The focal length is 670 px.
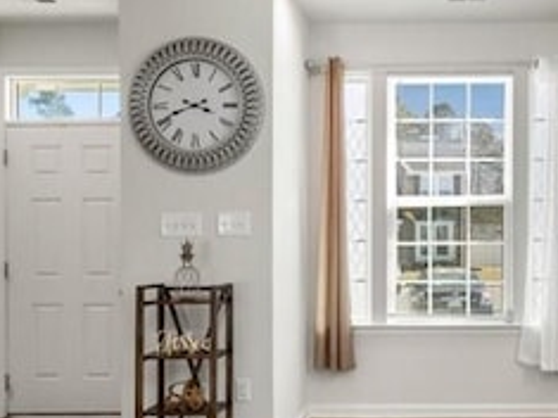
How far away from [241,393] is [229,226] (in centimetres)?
89

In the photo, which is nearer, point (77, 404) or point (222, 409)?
point (222, 409)

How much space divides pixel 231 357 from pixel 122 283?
689mm

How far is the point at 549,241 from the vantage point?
4.16 metres

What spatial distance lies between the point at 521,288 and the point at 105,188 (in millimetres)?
2886

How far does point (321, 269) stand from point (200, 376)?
1.16 meters

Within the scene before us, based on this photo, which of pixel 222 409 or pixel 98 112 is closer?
pixel 222 409

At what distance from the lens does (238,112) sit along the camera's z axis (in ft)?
12.1

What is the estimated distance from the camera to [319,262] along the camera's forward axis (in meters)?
4.47

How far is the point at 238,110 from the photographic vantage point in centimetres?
369

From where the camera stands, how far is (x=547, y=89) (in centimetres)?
425

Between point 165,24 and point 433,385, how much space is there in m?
2.76

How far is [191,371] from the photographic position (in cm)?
364

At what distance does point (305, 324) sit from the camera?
4.47 metres

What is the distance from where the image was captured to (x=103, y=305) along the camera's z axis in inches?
189

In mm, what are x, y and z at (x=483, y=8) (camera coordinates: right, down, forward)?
(1305, -1265, 4150)

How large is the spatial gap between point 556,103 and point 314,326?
2194 mm

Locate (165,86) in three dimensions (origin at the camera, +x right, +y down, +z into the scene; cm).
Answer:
(-56, -63, 374)

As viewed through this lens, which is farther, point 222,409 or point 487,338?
point 487,338

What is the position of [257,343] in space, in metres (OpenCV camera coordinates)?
(-0.09, 0.72, 3.64)

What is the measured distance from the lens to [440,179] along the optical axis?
4540 mm
